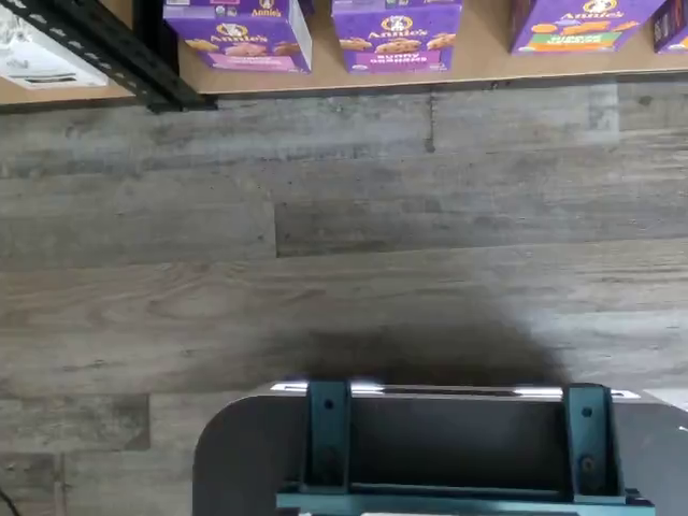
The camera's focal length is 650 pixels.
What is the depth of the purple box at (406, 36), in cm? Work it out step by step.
Actual size ≈ 13.6 cm
Endpoints: (338, 36), (455, 36)
Size in the image = 455 - 338 = 117 px
Distance from the camera = focal length · actual size / size in the image = 650 · 13.6 / 117 = 75.6 cm
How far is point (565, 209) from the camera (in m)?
0.93
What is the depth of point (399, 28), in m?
0.73
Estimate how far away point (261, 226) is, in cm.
97.0
